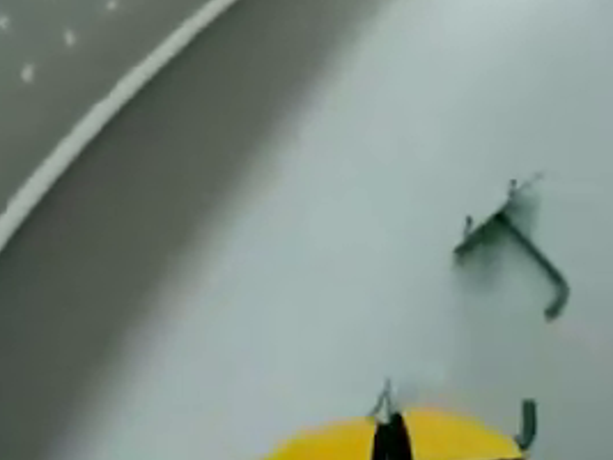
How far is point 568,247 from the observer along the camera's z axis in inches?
6.44

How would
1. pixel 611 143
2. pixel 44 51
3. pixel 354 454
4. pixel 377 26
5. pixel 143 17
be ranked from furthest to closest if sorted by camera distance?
pixel 377 26
pixel 143 17
pixel 611 143
pixel 44 51
pixel 354 454

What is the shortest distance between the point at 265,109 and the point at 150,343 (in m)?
0.11

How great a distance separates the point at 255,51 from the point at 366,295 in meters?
0.14

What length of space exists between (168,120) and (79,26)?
0.06 metres

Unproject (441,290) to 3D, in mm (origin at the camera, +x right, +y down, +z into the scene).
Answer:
(45, 21, 160)

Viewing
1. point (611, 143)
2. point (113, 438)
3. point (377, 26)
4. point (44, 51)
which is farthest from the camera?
point (377, 26)

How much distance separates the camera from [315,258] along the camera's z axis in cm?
17.0

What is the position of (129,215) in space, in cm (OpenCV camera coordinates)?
(-7.0, -0.5, 18.5)

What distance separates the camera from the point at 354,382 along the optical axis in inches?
5.72

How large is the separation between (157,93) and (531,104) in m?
0.18

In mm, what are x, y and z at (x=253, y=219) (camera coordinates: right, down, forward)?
(-20, -4, 181)

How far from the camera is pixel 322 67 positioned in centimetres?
22.5

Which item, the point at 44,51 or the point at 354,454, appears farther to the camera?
the point at 44,51

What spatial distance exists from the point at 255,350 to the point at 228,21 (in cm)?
18.4

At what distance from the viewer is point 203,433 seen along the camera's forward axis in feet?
0.46

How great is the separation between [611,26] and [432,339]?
23.7 cm

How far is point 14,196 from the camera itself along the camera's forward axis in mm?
183

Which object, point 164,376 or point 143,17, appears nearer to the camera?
point 164,376

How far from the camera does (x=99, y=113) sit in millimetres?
212

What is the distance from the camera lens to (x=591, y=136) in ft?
0.63

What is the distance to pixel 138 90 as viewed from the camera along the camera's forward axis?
22.6 cm

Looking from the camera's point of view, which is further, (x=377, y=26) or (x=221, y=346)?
(x=377, y=26)
